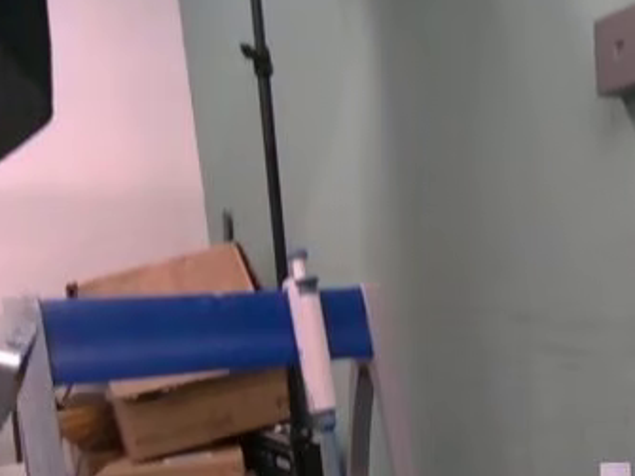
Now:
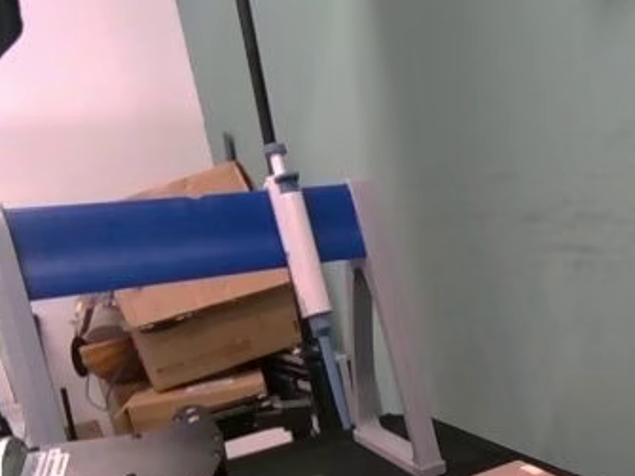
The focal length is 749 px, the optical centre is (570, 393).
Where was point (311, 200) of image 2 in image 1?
[326, 302]
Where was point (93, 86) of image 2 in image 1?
[101, 161]
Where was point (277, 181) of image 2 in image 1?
[297, 283]
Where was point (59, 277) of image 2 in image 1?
[84, 366]
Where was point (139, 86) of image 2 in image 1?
[146, 163]
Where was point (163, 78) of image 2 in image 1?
[170, 157]
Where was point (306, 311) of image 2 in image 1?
[312, 406]
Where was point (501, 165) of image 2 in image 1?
[499, 268]
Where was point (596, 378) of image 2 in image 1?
out of view
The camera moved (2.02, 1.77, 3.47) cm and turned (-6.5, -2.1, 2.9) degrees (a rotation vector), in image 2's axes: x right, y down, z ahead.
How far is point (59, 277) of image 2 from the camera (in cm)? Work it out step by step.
Same point in image 1: (84, 366)
Lens distortion: too large to triangulate
Depth ≈ 54.7 cm
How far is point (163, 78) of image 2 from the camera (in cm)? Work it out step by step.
Same point in image 1: (170, 157)
Lens distortion: small
Without the rotation = (170, 157) rotated by (6.5, 2.1, -2.9) degrees = (175, 86)
Parallax in x = 175 - 163 = 12 px
Pixels from centre = 175 - 570 = -395 px
Depth = (focal length · move right - pixels from centre · move ahead) / parallax = (749 · 2.02 - (-395) · 3.47) / 12 = (1512.98 - (-1370.65)) / 12 = 2883.63 / 12 = 240.3 cm
